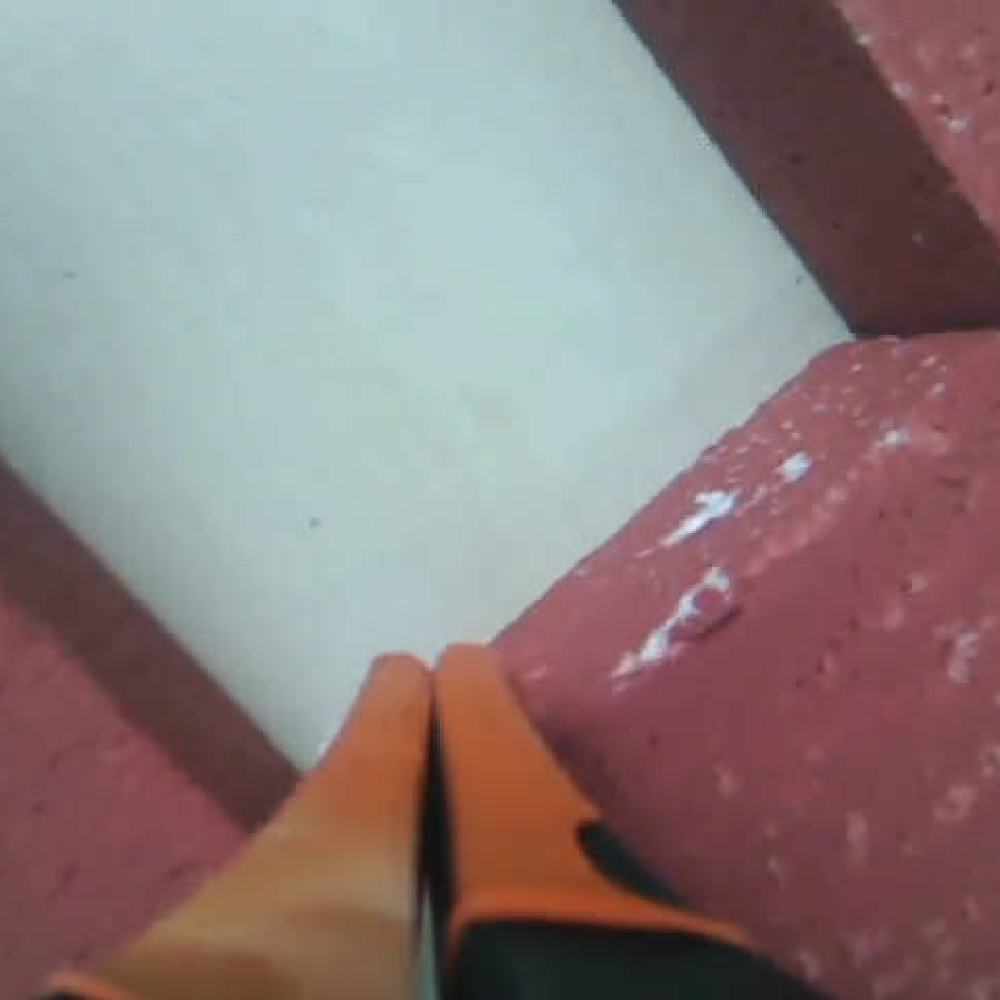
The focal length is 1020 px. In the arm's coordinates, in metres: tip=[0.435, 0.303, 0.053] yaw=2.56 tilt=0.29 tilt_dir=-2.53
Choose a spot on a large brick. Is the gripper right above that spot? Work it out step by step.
Large brick: at (823, 678)
Going straight down, the gripper lands at: (393, 594)
Error right in the picture ≈ 0.060 m
Error up in the picture ≈ -0.001 m
Picture right, in the arm's axes = (cos(yaw), sin(yaw)) = (cos(2.56), sin(2.56)) = (-0.836, 0.549)
Picture up, in the arm's axes = (-sin(yaw), cos(yaw)) = (-0.549, -0.836)
Move = error right × picture right + error up × picture up = 0.060 × (-0.836, 0.549) + (-0.001) × (-0.549, -0.836) = (-0.050, 0.034) m
New position = tip + move = (0.435, 0.303) + (-0.050, 0.034) = (0.385, 0.337) m
Distance to move = √((-0.050)² + 0.034²) = 0.060 m
Lined up (within 0.02 m)? 0.060 ≥ 0.02, so no
